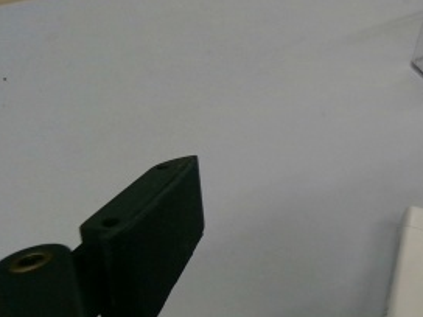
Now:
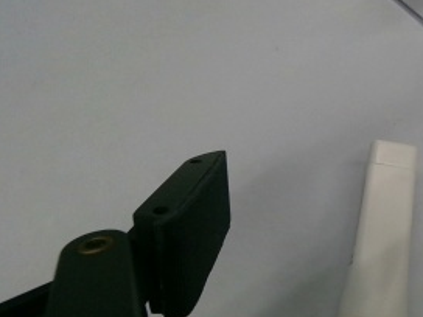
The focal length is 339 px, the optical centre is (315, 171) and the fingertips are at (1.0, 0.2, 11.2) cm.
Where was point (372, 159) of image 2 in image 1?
[406, 222]
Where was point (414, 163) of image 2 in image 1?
out of view
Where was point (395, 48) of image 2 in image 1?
out of view
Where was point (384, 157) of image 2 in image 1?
[418, 222]
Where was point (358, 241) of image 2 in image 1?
[393, 293]
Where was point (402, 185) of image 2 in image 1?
out of view
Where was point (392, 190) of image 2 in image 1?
out of view
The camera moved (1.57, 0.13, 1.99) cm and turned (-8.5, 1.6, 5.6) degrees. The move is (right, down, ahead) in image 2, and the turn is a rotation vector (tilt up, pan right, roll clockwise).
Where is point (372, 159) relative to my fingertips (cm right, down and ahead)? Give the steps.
Match in image 1: (406, 222)
Lens distortion: small
Corrected for the turn = (406, 222) rotated by (8.5, -1.6, -5.6) degrees = (397, 163)
Disparity in x = 397 − 372 = 25 px
Pixels from centre = 397 − 315 = 82 px
Depth = (focal length × move right − pixels from centre × move ahead) ÷ disparity = (339 × 1.57 − 82 × 1.99) ÷ 25 = (532.23 − 163.18) ÷ 25 = 369.05 ÷ 25 = 14.8 cm
Right of the camera = (x − centre x) × depth ÷ focal length = (372 − 315) × 14.8 ÷ 339 = 2.5 cm
Down from the camera = (y − centre y) × depth ÷ focal length = (159 − 171) × 14.8 ÷ 339 = -0.5 cm
Offset = (right, down, depth) − fingertips = (2.5, -0.5, 14.8) − (1.0, 0.2, 11.2) = (1.5, -0.7, 3.6) cm
Would closing now pinch that exact spot? no
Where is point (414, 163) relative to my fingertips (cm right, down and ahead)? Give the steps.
Match in image 1: out of view, so can't triangulate
Depth ≈ 13.9 cm
Right of the camera = (x − centre x) × depth ÷ focal length = (414 − 315) × 13.9 ÷ 339 = 4.1 cm
Down from the camera = (y − centre y) × depth ÷ focal length = (163 − 171) × 13.9 ÷ 339 = -0.3 cm
Offset = (right, down, depth) − fingertips = (4.1, -0.3, 13.9) − (1.0, 0.2, 11.2) = (3.1, -0.5, 2.7) cm
Would closing now pinch that exact spot? no
